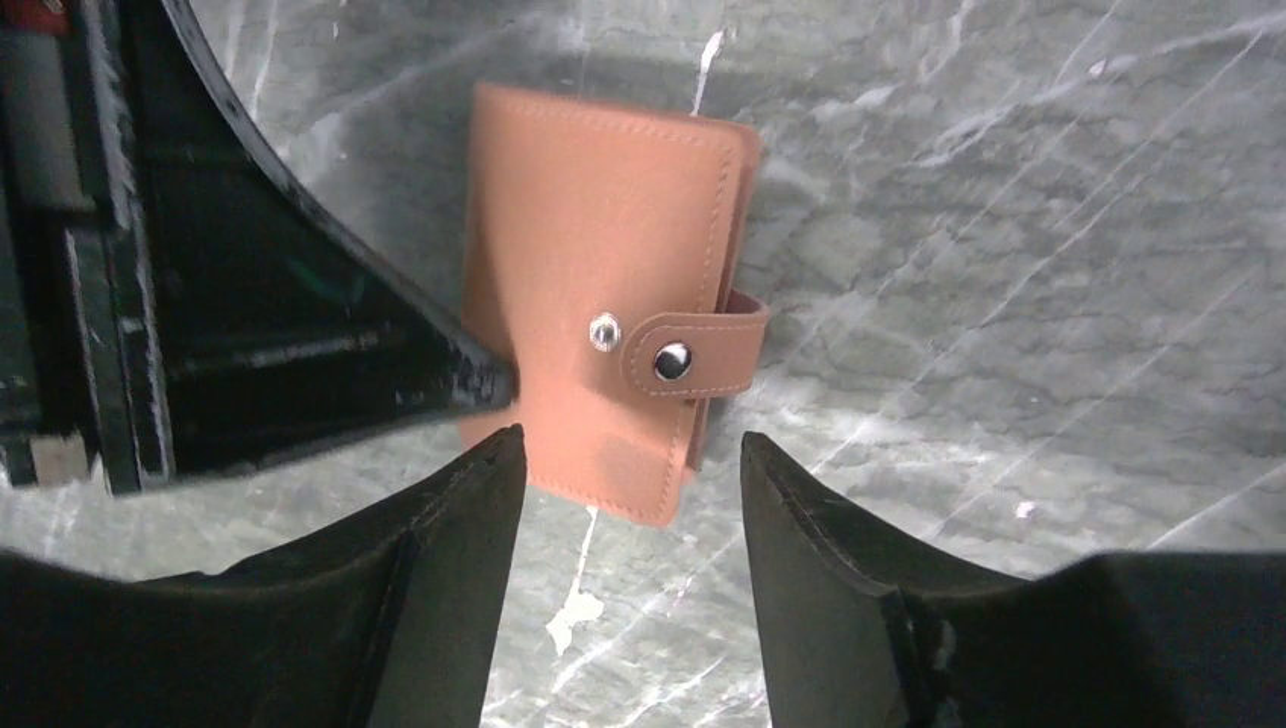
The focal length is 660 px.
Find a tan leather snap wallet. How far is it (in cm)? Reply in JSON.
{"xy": [608, 185], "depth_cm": 15.2}
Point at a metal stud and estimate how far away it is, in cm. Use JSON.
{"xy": [672, 364], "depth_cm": 14.6}
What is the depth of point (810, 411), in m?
0.185
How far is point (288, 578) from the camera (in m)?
0.067
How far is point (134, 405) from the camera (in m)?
0.118
